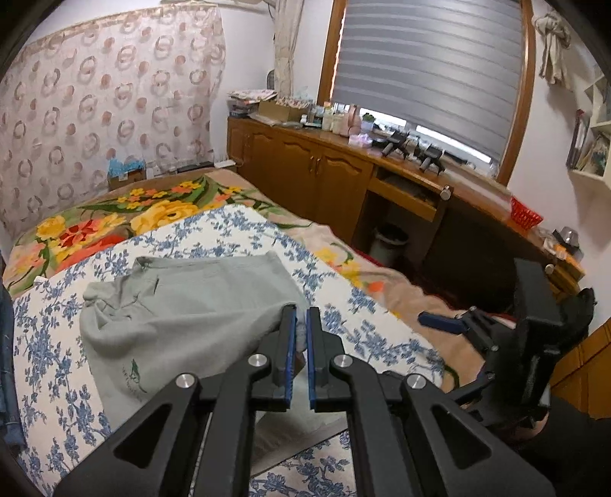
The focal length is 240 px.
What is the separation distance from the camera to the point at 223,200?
1018 mm

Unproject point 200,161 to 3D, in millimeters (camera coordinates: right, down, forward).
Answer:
(-934, -840, 1870)

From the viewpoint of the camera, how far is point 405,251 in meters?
1.497

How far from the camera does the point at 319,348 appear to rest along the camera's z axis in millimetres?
86

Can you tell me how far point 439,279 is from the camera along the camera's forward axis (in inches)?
29.63

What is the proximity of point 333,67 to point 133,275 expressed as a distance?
1972mm

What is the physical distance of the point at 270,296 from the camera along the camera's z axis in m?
0.294

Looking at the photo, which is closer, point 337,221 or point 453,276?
point 453,276

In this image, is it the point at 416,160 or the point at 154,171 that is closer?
the point at 416,160

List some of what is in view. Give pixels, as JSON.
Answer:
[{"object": "pants", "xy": [183, 325]}]

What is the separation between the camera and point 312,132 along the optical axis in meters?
1.451

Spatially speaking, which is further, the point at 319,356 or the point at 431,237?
the point at 431,237

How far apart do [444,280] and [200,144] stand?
6.769 feet

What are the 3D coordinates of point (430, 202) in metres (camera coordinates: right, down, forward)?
(0.649, -0.263, 1.060)

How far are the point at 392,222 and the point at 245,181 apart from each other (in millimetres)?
984

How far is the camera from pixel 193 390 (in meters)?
0.056

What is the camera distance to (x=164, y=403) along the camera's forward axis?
4.9 centimetres

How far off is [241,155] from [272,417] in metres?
2.113
